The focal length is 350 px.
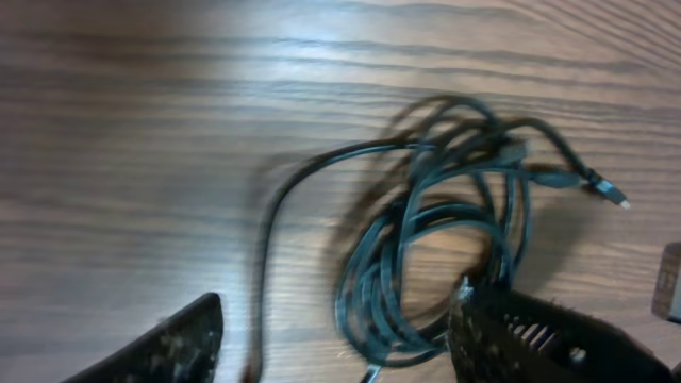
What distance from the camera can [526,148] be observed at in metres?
0.20

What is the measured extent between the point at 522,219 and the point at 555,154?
46mm

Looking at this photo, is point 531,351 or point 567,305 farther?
point 567,305

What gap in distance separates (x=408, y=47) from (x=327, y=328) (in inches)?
6.38

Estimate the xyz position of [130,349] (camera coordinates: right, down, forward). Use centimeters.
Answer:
(-3.9, 2.9, 6.3)

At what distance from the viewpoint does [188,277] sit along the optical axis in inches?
6.57

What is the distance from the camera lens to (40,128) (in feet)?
0.41

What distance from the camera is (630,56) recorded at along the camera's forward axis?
0.668 feet

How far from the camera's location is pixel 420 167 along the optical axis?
18.6 centimetres

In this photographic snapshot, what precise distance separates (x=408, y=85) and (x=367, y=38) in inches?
1.17

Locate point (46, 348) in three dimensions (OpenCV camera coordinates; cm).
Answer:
(-13.6, 7.2, 15.7)

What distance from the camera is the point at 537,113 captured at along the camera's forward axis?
19.7 cm

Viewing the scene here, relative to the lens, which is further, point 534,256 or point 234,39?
point 534,256

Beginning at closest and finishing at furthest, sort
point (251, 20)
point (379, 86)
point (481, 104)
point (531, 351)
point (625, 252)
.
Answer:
point (531, 351)
point (251, 20)
point (379, 86)
point (481, 104)
point (625, 252)

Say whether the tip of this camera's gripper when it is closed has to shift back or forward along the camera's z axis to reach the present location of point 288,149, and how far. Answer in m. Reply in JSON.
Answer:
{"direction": "forward", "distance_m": 0.063}

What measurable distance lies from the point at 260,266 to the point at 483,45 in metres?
0.16

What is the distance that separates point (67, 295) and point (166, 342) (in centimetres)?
12.3

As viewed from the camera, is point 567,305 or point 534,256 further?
point 567,305

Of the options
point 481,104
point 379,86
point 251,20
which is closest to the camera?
point 251,20

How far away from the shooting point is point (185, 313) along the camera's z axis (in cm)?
7.8

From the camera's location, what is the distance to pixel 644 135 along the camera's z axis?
235mm

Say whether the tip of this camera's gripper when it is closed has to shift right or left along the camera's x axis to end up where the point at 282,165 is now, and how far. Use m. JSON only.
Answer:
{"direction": "left", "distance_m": 0.026}

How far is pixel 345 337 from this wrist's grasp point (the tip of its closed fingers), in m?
0.13

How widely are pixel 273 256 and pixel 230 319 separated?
4.3 centimetres

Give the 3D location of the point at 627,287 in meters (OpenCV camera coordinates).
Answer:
(0.257, 0.086, 0.308)

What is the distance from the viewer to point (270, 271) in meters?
0.18

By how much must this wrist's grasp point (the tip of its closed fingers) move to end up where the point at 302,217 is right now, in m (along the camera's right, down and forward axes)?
(-0.019, -0.021, 0.079)
